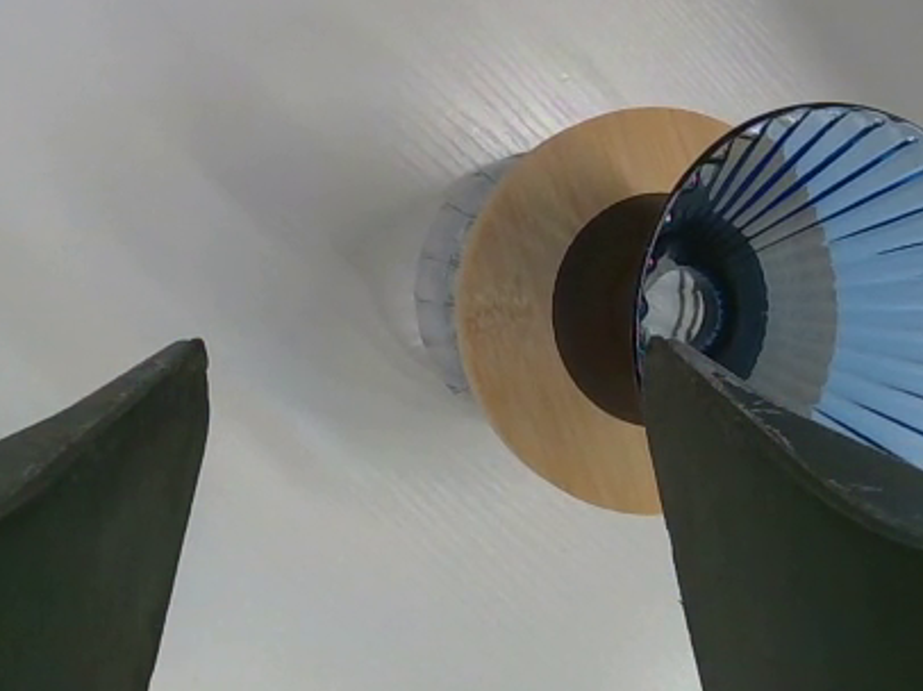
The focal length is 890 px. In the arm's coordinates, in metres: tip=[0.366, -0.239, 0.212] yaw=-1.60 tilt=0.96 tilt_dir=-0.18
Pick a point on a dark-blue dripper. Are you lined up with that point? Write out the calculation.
Dark-blue dripper: pixel (865, 280)
Spot straight below the gripper: (321, 330)
Error right in the image ~ 0.125 m
Error up in the image ~ 0.016 m
Image right, in the arm's axes = (cos(yaw), sin(yaw)) = (cos(-1.60), sin(-1.60)) = (-0.029, -1.000)
Image up, in the arm's axes = (-sin(yaw), cos(yaw)) = (1.000, -0.029)
Move = error right * image right + error up * image up = 0.125 * (-0.029, -1.000) + 0.016 * (1.000, -0.029) = (0.012, -0.125) m
New position = tip + move = (0.366, -0.239) + (0.012, -0.125) = (0.378, -0.364) m
Distance to move = sqrt(0.012**2 + (-0.125)**2) = 0.126 m
Lined up (within 0.02 m)? 0.126 >= 0.02, so no
